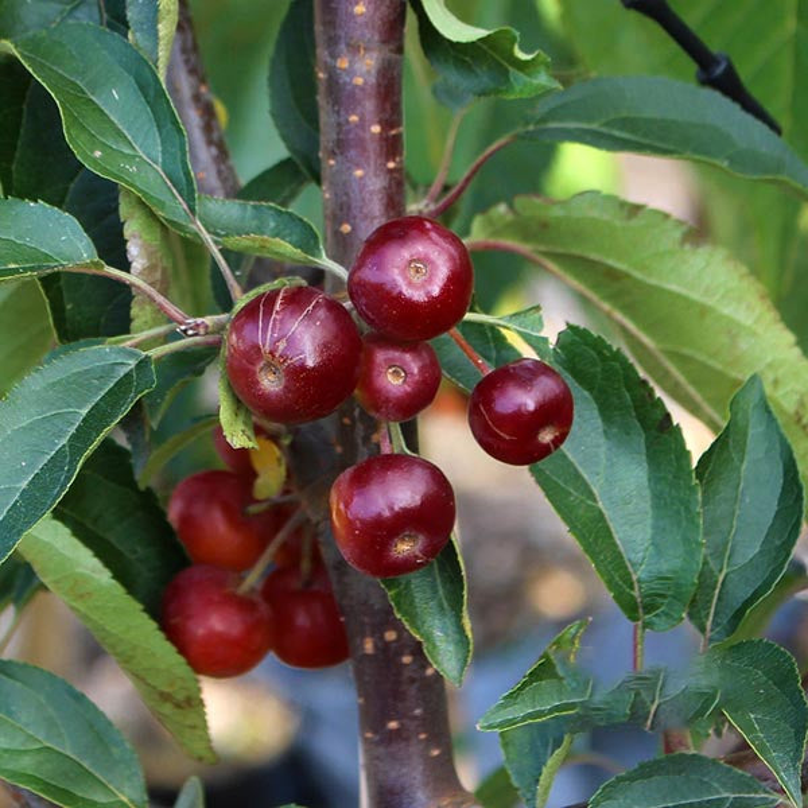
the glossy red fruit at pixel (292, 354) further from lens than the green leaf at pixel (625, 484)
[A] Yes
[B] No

[B] No

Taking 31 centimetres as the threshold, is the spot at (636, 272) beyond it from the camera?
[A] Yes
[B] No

[A] Yes

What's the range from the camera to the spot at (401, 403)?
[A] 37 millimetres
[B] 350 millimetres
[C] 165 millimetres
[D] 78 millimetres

[B] 350 millimetres

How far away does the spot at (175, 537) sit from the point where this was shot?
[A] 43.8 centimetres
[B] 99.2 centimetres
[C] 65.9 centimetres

[A] 43.8 centimetres

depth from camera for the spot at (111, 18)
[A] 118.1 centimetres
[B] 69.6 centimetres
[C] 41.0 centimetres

[C] 41.0 centimetres

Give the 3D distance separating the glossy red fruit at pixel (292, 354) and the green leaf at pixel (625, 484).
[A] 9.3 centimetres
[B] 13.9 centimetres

[A] 9.3 centimetres

